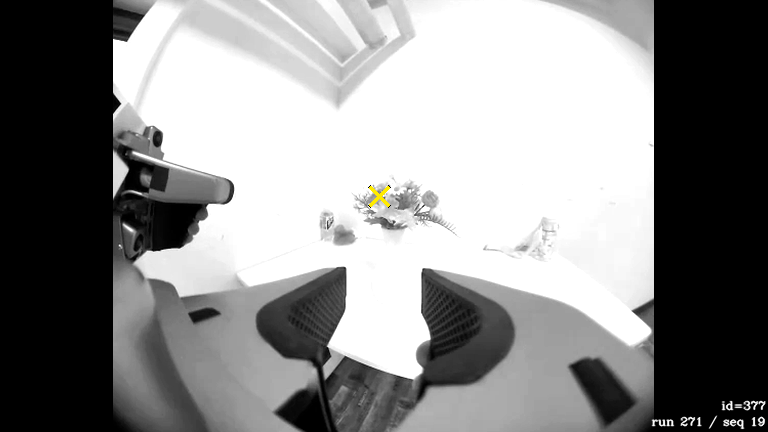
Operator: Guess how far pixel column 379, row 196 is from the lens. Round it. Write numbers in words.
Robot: thirty-three centimetres
